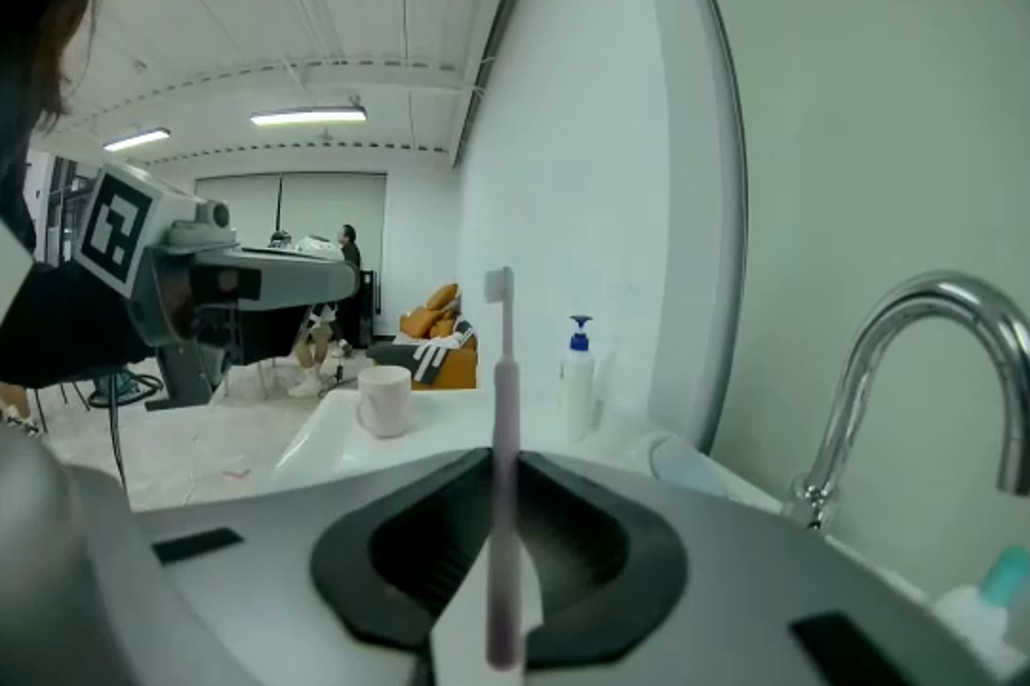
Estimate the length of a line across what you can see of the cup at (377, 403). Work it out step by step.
Actual size ≈ 7.8 cm
Edge pixels: (358, 403), (410, 403)
Apparent size = 410 - 358 = 52 px
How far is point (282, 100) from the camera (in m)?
2.124
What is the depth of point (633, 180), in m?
0.447
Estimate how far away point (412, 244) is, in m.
4.019
